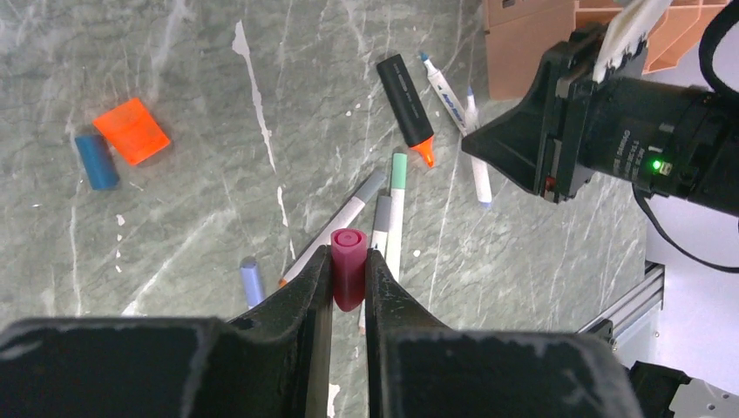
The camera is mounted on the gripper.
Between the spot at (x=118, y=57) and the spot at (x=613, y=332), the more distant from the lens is the spot at (x=613, y=332).
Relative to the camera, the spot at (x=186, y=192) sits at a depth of 24.4 centimeters.
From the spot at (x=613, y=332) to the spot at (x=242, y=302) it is 59.5 centimeters.
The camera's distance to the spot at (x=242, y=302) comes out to 27.5 centimeters.
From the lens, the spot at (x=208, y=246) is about 25.6 centimeters away.
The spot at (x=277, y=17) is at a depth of 25.7 centimeters.
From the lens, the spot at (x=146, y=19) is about 21.8 centimeters away.
